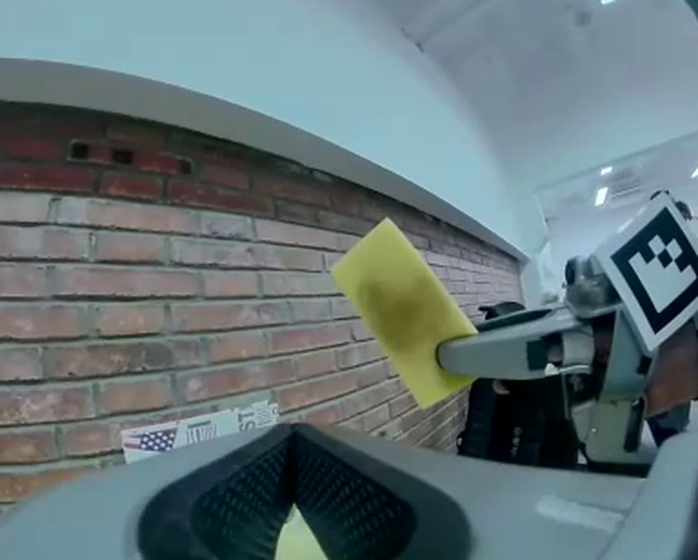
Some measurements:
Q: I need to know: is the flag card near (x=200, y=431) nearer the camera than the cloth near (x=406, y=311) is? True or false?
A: False
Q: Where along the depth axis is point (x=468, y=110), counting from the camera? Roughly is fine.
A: 2.02 m
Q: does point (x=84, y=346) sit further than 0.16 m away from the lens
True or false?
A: True
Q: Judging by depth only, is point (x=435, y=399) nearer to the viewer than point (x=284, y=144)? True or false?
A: True
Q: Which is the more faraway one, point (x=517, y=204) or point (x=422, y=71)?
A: Point (x=517, y=204)
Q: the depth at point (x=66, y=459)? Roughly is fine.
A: 0.20 m
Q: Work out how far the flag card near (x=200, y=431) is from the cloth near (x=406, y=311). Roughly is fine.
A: 0.33 m
